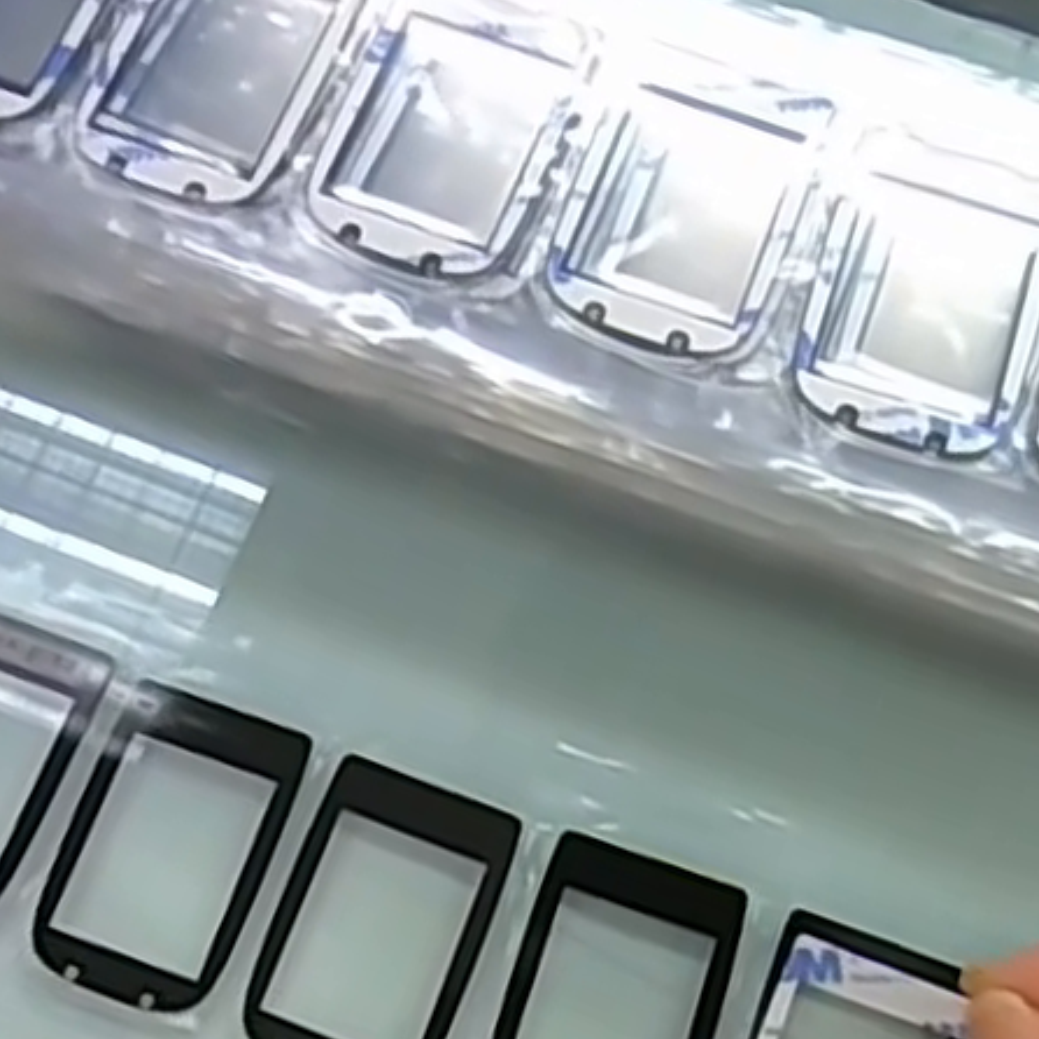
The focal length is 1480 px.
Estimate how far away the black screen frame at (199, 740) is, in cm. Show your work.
Edge pixels: (227, 705), (110, 999)
Actual span ≈ 5.6 cm
Span in the image = √((227 − 110)² + (999 − 705)²) = 316 px
Depth = focal length × actual span / span in the image = 1480 × 5.6 / 316 = 26.2 cm
